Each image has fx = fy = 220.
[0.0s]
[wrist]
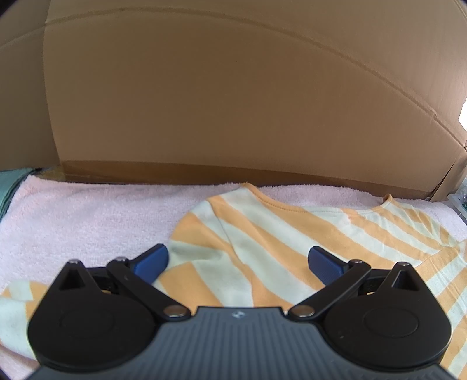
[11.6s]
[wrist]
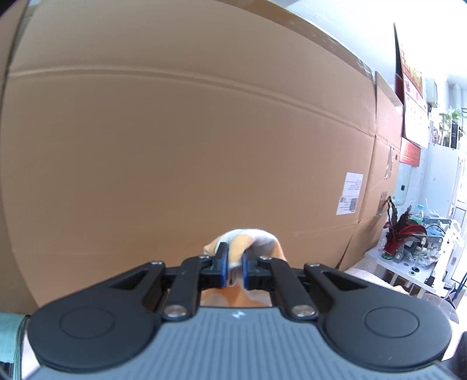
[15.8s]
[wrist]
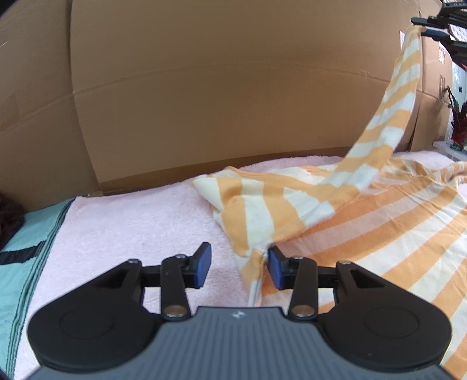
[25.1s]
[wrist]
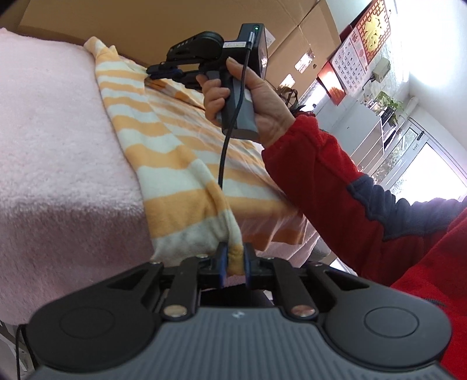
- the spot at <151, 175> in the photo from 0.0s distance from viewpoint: 20.6 cm
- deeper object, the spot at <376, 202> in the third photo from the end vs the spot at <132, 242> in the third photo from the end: the spot at <376, 202> in the third photo from the end
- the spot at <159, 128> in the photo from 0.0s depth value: 17.4 cm
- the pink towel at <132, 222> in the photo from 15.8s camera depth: 22.9 cm
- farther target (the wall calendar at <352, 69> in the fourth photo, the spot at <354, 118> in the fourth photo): the spot at <354, 118> in the fourth photo
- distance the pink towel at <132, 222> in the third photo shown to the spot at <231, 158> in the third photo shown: 17.1 cm
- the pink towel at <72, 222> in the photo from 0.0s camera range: 14.0 cm
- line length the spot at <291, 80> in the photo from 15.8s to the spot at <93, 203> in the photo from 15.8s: 33.7 cm
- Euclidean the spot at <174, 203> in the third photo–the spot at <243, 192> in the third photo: 9.5 cm
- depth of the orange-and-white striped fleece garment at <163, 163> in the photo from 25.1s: 15.9 cm
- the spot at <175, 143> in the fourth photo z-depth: 19.1 cm
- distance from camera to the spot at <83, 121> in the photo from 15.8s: 22.6 cm
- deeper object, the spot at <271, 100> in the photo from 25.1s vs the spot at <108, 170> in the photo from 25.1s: the spot at <271, 100> in the photo from 25.1s
